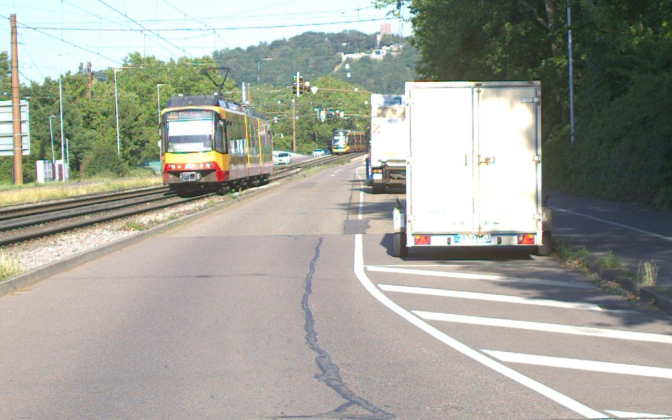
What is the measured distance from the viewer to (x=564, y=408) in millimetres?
11576

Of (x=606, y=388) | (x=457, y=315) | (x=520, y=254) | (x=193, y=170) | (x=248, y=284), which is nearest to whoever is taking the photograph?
(x=606, y=388)

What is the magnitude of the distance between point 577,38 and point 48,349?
173ft

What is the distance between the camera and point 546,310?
18995 millimetres

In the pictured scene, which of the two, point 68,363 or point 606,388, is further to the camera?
point 68,363

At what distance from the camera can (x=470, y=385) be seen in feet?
41.9

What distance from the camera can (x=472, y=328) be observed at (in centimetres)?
1700

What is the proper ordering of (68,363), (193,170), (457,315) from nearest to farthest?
1. (68,363)
2. (457,315)
3. (193,170)

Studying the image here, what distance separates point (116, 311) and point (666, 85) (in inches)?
1292

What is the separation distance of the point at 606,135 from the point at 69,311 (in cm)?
3626

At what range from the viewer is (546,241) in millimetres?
26982

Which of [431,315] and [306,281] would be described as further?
[306,281]

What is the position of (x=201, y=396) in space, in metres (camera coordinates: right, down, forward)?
(-0.86, 1.18, 12.26)

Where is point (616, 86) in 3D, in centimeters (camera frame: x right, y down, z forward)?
(821, -359, 5594)

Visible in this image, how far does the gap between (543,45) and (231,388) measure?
180ft

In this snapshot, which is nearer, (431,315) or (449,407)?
(449,407)

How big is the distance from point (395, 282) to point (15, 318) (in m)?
5.90

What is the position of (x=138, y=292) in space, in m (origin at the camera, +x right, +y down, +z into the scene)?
(-2.19, 0.92, 21.31)

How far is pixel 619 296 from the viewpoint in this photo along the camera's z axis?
2048 centimetres

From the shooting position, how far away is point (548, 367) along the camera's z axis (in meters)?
13.8

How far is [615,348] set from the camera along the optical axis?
49.6 ft

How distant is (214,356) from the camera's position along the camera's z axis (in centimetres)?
1471

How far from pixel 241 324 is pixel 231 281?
19.5 feet
